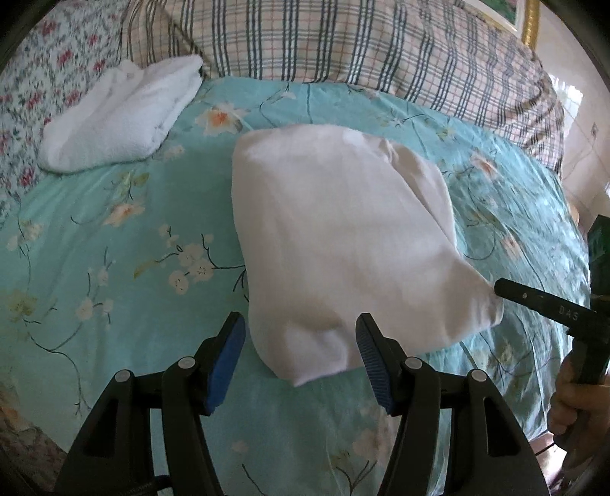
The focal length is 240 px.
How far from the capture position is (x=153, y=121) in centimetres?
29.5

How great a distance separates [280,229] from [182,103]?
427 mm

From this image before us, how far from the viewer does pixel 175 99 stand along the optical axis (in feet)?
1.137

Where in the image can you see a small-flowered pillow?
[38, 76]

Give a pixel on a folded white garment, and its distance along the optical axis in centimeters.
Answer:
(343, 237), 18.2 centimeters

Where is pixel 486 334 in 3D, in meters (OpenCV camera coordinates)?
(0.214, 0.089, 0.197)

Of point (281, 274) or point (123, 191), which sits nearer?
point (281, 274)

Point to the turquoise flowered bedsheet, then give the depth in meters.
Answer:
(114, 267), 0.195 meters

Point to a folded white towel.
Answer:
[122,114]

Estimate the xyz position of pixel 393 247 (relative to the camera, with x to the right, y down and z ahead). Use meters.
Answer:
(0.080, -0.007, 0.192)

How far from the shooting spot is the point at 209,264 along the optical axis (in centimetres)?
21.5

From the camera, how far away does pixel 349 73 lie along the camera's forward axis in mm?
411

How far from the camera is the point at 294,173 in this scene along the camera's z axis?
0.226m

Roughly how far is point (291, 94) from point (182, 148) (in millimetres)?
267

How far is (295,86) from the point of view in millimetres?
430

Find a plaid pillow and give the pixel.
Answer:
(343,45)

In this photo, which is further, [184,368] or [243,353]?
[243,353]

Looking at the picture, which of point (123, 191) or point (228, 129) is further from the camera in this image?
point (228, 129)

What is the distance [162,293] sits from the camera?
0.190m

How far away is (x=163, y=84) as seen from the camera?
0.311m

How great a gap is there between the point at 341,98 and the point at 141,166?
42.0cm

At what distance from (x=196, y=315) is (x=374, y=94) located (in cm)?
54.6
